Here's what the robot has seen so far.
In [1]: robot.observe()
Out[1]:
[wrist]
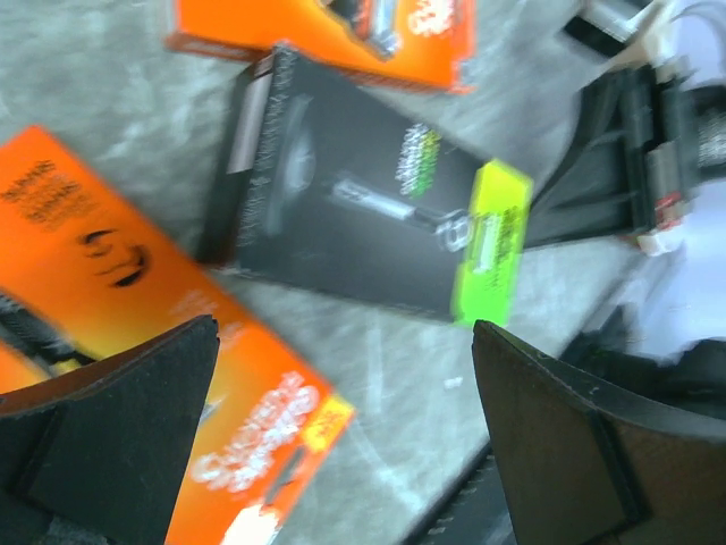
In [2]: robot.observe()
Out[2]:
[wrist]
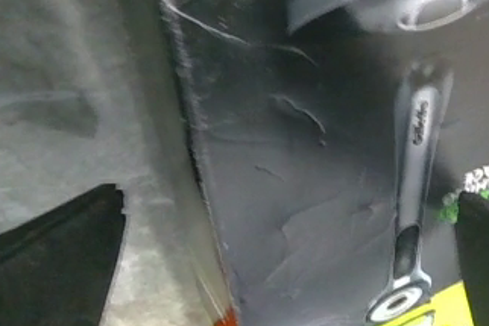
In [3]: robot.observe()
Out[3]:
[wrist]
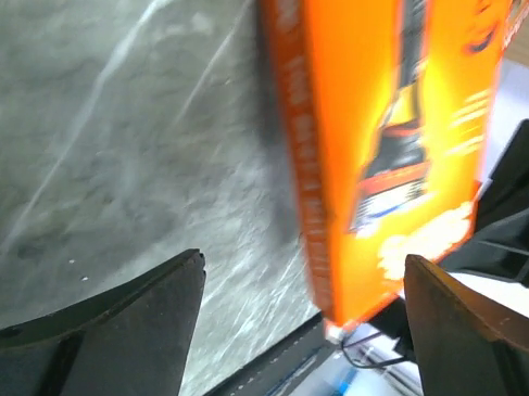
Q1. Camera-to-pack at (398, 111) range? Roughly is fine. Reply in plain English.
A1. From the viewpoint of this photo, the pack at (398, 111) is 0.16 m away.

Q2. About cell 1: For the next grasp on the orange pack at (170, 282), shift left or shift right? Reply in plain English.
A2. Measured against the claw, the orange pack at (170, 282) lies left.

